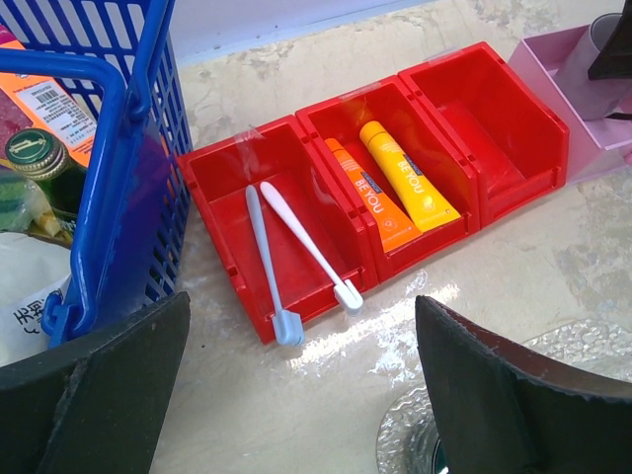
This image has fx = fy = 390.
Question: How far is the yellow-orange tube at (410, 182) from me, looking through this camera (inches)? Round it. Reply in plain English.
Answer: It's roughly 15 inches from the lens.

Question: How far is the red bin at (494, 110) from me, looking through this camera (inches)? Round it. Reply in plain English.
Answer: It's roughly 17 inches from the lens.

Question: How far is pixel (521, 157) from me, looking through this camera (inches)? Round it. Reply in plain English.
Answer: It's roughly 17 inches from the lens.

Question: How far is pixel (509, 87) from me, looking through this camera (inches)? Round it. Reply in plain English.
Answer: It's roughly 16 inches from the lens.

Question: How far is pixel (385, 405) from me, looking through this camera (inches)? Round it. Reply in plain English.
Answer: It's roughly 14 inches from the lens.

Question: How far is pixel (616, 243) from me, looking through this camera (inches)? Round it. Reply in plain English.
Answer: It's roughly 17 inches from the lens.

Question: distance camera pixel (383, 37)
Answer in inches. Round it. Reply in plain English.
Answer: Somewhere near 21 inches.

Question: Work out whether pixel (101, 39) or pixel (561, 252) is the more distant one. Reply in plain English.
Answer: The farther one is pixel (561, 252).

